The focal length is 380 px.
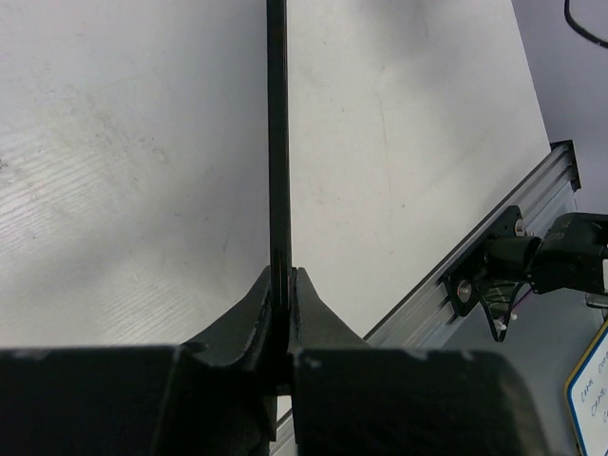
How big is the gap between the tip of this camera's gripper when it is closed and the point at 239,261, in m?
0.181

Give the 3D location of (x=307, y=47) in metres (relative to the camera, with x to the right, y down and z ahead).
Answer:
(0.005, -0.179, 0.361)

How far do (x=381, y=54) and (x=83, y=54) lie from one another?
29.9cm

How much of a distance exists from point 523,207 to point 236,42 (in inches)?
19.74

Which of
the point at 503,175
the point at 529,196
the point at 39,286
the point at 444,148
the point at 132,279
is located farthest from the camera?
the point at 529,196

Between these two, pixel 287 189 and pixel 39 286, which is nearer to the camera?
pixel 287 189

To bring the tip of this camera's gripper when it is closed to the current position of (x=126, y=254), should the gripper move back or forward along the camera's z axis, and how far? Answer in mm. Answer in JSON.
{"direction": "forward", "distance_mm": 125}

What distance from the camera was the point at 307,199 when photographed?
0.361 metres

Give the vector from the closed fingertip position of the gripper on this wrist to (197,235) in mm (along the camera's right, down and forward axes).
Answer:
(-80, -15, 154)

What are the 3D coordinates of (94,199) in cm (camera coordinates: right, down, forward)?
(-14.7, -2.4, 26.3)

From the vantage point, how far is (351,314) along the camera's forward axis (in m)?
0.392

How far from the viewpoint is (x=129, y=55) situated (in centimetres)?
27.5

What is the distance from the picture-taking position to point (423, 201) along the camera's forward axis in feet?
1.489

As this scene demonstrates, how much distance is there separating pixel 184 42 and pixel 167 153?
92 millimetres

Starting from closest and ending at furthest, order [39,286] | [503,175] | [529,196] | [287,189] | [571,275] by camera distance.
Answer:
[287,189], [39,286], [571,275], [503,175], [529,196]

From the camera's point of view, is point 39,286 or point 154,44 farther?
point 154,44

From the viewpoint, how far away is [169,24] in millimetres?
290

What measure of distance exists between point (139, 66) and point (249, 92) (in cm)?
9.1

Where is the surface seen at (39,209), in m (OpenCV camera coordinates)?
(-0.174, -0.015, 0.245)

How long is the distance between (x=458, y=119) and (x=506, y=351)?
347 millimetres

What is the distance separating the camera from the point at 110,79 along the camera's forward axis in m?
0.268

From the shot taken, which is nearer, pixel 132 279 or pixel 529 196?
pixel 132 279

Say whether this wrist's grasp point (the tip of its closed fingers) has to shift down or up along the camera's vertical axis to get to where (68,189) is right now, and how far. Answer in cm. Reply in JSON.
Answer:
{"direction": "up", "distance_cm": 4.6}

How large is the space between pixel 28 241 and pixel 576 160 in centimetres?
80.9

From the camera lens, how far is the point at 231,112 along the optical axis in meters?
0.319

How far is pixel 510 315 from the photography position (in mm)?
537

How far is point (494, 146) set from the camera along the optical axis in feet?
1.774
